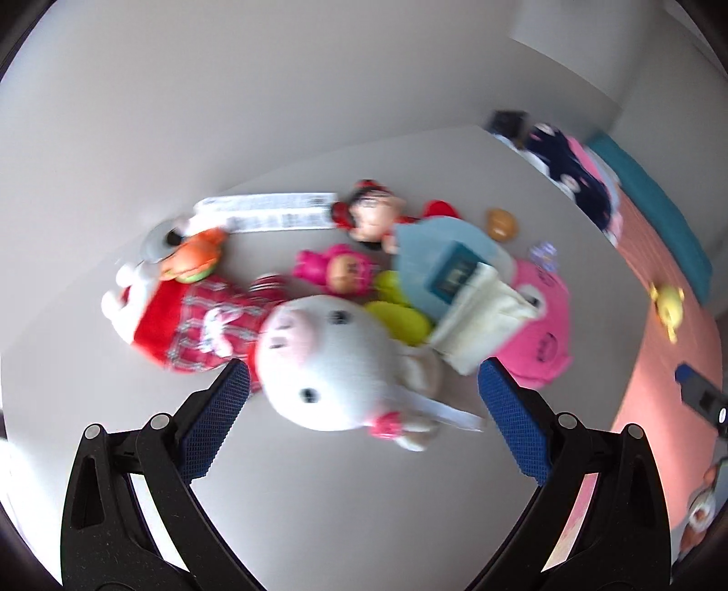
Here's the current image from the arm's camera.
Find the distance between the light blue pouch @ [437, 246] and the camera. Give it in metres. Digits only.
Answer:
0.200
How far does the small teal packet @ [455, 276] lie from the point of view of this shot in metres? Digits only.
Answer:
0.202
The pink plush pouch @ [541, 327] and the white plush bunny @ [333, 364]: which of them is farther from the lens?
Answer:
pink plush pouch
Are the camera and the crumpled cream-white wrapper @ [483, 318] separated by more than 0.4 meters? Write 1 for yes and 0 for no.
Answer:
0
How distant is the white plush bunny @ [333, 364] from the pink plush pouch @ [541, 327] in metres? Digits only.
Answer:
0.163
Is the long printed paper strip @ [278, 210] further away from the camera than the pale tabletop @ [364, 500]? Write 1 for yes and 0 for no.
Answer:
1
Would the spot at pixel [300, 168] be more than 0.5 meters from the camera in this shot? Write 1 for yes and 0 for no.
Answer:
0
